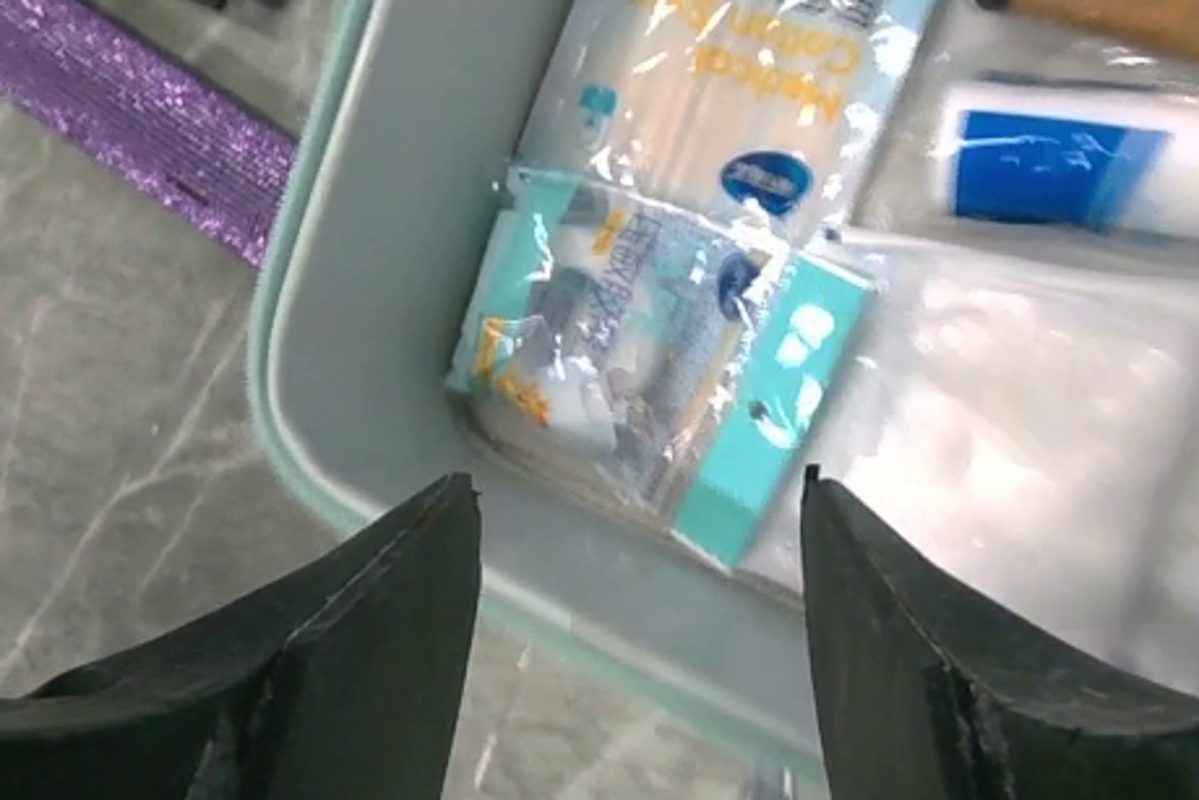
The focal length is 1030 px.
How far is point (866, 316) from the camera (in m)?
0.24
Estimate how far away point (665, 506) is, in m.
0.26
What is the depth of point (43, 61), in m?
0.32
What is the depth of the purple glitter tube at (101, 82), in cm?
31.8
